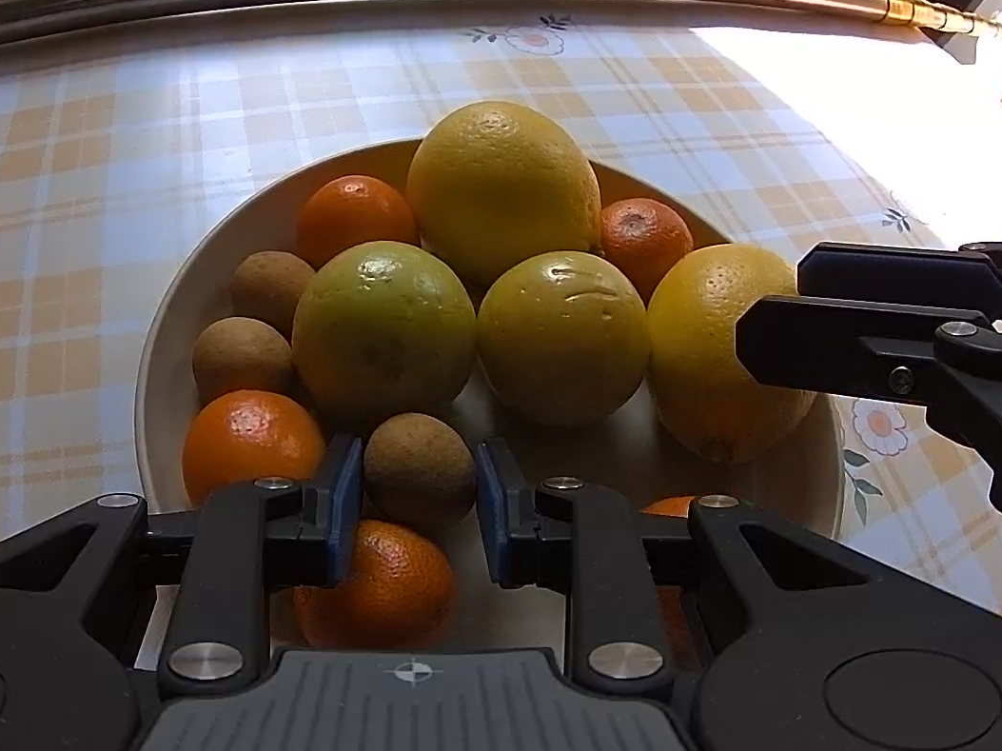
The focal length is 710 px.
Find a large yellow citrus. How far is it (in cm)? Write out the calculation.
Location: (500, 183)
Endpoints: (416, 217), (584, 158)
Size in the image = √((584 − 416)² + (217 − 158)²) = 178 px
True size ≈ 5.3 cm
Depth = focal length × true size / size in the image = 710 × 5.3 / 178 = 21.1 cm
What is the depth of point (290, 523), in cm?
10.4
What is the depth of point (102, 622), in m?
0.070
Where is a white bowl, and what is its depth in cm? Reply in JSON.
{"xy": [626, 453], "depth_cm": 19.5}
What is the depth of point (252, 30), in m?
0.330
